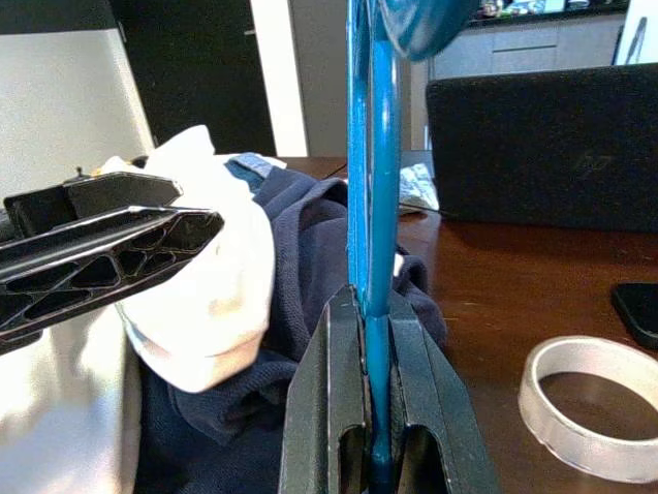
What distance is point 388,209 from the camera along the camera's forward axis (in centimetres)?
6.4

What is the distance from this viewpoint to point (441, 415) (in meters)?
0.068

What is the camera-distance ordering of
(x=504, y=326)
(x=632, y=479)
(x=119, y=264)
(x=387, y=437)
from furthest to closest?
(x=504, y=326)
(x=632, y=479)
(x=119, y=264)
(x=387, y=437)

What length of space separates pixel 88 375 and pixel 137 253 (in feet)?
0.346

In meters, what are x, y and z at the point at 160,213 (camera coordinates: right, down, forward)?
(-0.055, -0.011, 0.135)

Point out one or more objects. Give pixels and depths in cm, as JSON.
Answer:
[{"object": "tape roll", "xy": [587, 406], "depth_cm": 25.7}]

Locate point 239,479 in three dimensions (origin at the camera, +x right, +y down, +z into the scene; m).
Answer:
(-0.043, 0.111, 0.199)

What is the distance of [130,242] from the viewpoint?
12.5 cm

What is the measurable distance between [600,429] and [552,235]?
0.227 m

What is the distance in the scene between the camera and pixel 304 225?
245mm

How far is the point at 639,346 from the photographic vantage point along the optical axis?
0.297 m

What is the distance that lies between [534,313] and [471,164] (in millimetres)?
144

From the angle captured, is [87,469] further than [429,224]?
No

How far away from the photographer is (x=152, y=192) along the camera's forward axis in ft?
0.667

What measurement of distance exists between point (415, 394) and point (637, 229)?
428 mm

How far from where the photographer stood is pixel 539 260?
0.391 metres

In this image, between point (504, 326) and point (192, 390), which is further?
point (504, 326)

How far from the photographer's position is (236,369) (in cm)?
16.3
